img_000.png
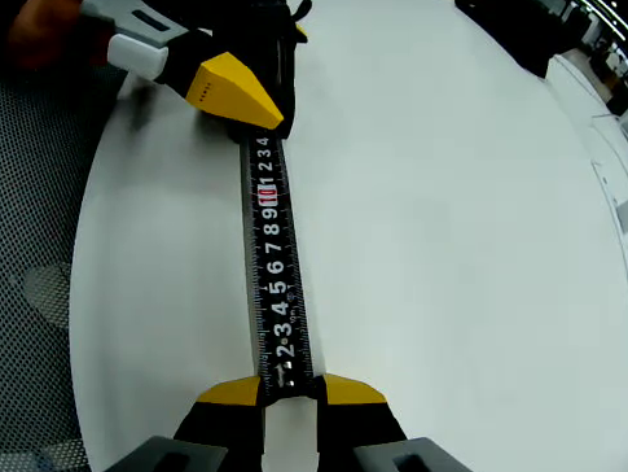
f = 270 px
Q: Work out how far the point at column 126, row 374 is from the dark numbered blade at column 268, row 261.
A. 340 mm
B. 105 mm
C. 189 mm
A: B. 105 mm
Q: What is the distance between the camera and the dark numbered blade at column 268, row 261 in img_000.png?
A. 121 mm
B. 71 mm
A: A. 121 mm
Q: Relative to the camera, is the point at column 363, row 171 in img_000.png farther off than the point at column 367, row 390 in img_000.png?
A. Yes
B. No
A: A. Yes
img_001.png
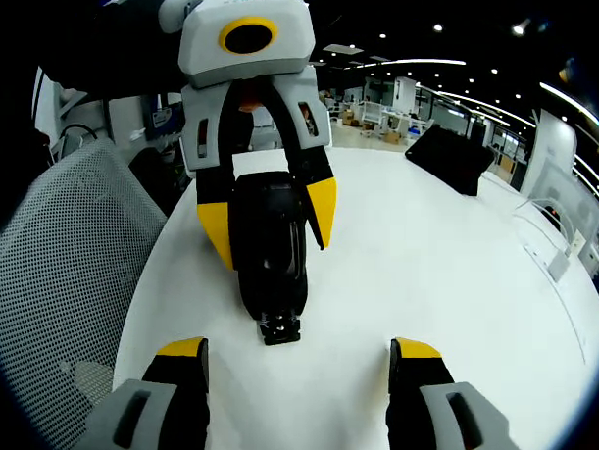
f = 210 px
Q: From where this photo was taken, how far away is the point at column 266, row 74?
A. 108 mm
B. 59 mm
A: A. 108 mm
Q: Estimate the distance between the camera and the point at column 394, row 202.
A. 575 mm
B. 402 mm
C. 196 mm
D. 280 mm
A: D. 280 mm
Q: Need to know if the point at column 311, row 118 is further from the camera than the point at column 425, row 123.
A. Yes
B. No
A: B. No
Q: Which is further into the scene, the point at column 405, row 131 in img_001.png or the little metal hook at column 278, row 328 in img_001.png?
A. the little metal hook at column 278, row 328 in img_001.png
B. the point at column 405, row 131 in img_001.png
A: B. the point at column 405, row 131 in img_001.png
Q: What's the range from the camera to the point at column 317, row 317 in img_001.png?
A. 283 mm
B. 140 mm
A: B. 140 mm
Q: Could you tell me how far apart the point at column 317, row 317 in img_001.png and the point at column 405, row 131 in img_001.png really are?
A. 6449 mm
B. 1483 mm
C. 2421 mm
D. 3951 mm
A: D. 3951 mm
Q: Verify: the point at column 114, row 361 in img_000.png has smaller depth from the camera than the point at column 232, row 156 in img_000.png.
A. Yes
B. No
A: A. Yes
